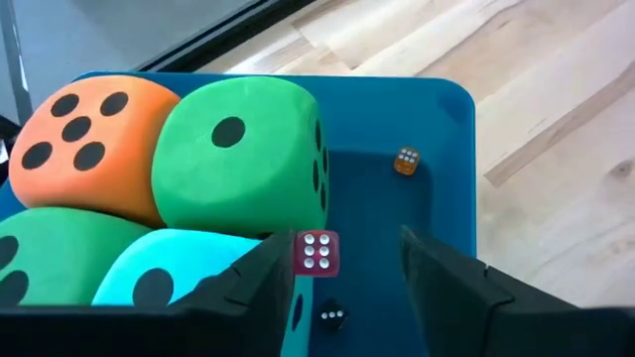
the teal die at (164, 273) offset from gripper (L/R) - left: 7cm
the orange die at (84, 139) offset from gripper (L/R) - left: 13cm
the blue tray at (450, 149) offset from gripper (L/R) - right: 7cm
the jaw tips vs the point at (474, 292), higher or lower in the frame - higher
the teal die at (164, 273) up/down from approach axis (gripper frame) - down: 2cm
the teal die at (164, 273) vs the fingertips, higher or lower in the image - lower
